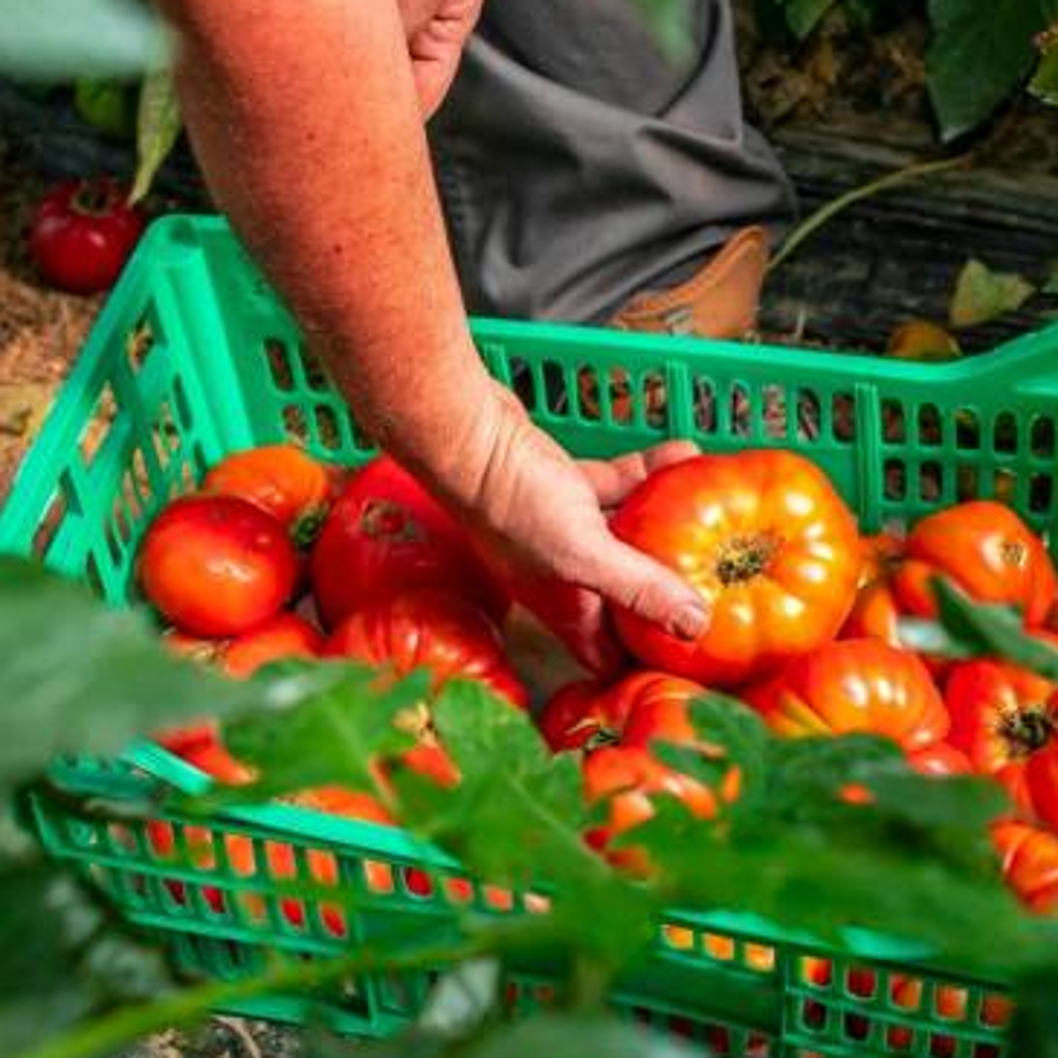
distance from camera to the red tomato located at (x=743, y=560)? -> Around 51 in
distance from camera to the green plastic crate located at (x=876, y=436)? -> Around 54 in
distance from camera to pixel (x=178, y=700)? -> Around 26 in
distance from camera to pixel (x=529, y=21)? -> Around 58 in
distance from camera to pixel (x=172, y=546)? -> Around 53 in
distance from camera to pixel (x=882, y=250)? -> Around 63 in
